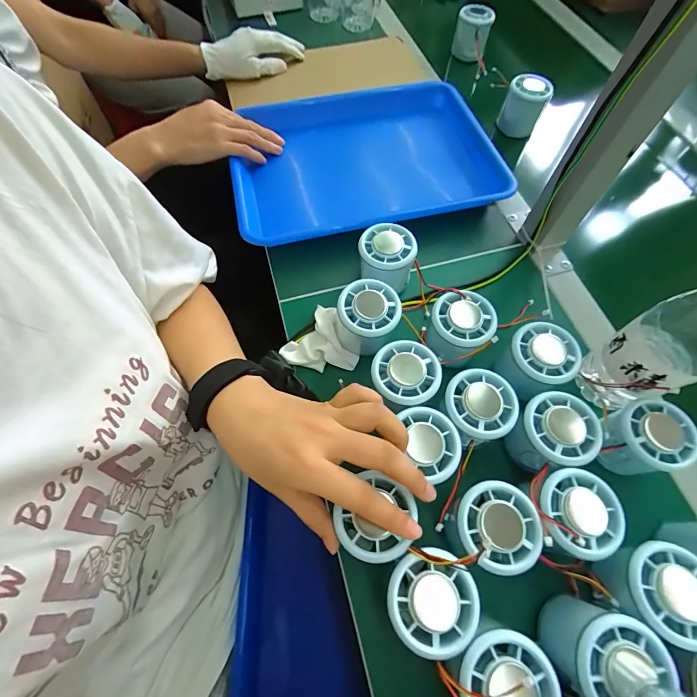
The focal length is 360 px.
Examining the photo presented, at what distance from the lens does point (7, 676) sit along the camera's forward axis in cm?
18.8

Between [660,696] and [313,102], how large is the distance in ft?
2.19

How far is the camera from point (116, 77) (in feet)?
1.94

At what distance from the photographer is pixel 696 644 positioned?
21.5 centimetres

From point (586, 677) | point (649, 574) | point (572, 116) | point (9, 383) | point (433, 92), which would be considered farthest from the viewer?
point (572, 116)

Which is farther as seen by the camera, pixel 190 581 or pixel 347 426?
pixel 190 581

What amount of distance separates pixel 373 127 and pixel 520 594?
57.3cm

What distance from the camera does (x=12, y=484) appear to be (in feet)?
0.62

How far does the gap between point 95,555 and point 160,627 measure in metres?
0.15

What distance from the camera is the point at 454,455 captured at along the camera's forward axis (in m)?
0.27

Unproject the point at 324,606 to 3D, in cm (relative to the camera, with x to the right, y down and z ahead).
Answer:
(-2.3, 25.6, 36.3)

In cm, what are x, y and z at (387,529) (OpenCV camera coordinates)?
(2.6, 11.6, 23.2)

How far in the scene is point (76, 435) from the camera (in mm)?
216

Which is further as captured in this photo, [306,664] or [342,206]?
[342,206]

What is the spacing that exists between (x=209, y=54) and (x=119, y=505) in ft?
2.02

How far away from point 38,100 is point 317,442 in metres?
0.27

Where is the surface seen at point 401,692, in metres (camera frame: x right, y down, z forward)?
(0.040, 0.255, 0.271)

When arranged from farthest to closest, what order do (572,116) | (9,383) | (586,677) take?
(572,116) → (586,677) → (9,383)

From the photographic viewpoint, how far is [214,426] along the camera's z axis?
274mm

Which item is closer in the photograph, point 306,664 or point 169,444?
point 169,444

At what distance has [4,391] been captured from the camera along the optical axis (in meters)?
0.19

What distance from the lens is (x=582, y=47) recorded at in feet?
2.16
